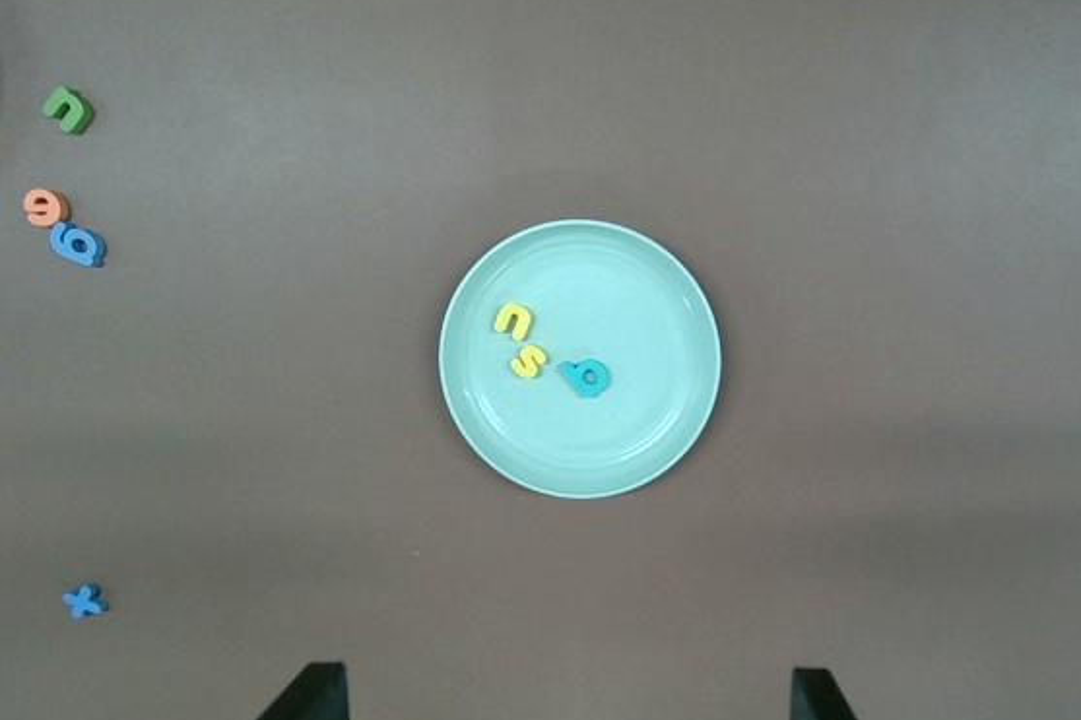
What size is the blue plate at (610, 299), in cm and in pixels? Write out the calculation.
True size ≈ 19.8 cm
Opposite edges: (481, 260), (678, 457)
Apparent size = √((678 - 481)² + (457 - 260)²) = 279 px
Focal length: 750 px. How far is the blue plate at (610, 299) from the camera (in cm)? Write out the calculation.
Distance = focal length × true size / apparent size = 750 × 19.8 / 279 = 53.2 cm
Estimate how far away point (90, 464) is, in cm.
57.7
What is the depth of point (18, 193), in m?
0.534
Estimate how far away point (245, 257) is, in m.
0.542
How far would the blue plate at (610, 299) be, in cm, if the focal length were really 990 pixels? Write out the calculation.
Distance = focal length × true size / apparent size = 990 × 19.8 / 279 = 70.3 cm
